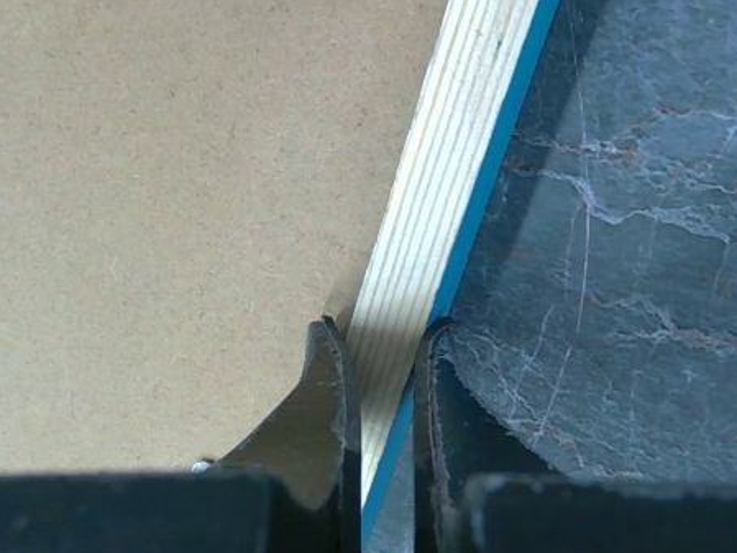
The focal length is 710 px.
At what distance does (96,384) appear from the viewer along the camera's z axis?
18.5 centimetres

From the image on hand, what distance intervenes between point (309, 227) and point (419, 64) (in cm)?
4.1

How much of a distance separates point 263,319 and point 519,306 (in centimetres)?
5.7

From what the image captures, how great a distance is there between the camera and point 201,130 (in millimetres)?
156

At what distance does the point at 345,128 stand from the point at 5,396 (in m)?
0.126

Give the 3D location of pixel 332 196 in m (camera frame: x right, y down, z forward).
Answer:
(-0.007, -0.017, 0.149)

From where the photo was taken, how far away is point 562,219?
0.140m

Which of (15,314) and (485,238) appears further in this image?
(15,314)

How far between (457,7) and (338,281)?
62mm

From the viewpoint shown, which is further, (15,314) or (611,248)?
(15,314)

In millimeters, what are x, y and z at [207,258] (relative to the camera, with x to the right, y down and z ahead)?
(-36, -4, 163)

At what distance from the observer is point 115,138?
16.4 centimetres

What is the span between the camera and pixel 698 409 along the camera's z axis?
14.0 cm

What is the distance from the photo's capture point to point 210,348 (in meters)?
0.169

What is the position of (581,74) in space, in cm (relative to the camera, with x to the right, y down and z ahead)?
(4.1, -3.8, 13.2)

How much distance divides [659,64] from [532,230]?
39 mm

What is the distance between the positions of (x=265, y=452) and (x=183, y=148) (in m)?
0.094

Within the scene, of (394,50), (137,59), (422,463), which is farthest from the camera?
(137,59)

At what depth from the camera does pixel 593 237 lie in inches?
5.47

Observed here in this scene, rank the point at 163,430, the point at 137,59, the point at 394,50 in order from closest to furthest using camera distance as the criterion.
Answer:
the point at 394,50 < the point at 137,59 < the point at 163,430

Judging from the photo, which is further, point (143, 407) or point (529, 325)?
point (143, 407)

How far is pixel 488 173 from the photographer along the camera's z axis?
13.2 cm

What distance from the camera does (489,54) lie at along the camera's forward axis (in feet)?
0.392
